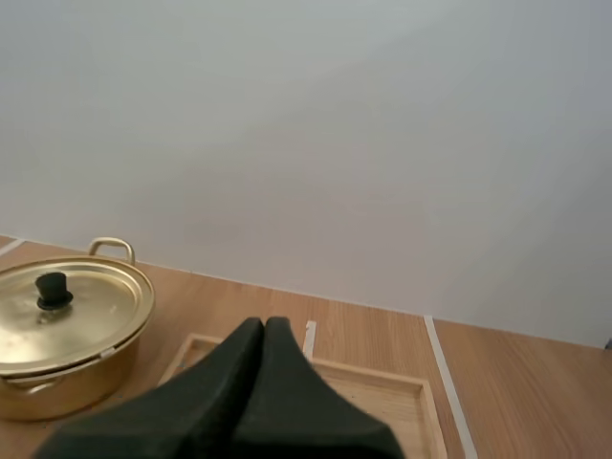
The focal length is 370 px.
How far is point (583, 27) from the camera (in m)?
0.376
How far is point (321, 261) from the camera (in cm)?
51.8
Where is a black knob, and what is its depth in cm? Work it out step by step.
Location: (55, 296)
Edges: (52, 272), (55, 308)
Size in the image = √((55 − 52)² + (308 − 272)²) = 36 px
Physical size ≈ 3.2 cm
Depth = focal length × physical size ÷ size in the image = 370 × 3.2 ÷ 36 = 32.9 cm
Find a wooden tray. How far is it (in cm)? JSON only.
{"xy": [400, 401], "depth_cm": 37.6}
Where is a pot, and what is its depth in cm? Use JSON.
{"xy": [75, 313], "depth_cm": 32.6}
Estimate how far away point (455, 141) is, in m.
0.434
